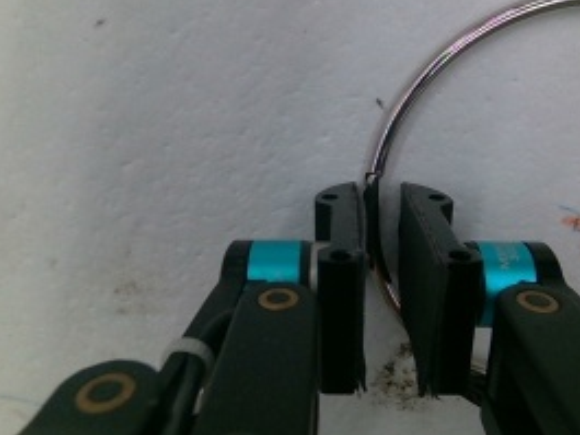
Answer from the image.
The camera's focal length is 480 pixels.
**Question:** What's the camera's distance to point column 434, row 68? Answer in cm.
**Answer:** 9.2 cm

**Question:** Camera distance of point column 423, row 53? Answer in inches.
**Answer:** 3.6 in

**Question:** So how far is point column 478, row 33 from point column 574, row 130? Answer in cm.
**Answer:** 2.9 cm

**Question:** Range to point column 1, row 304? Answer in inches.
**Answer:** 5.0 in

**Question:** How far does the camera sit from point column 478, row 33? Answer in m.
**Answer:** 0.089 m

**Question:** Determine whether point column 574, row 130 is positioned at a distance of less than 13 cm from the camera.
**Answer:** yes

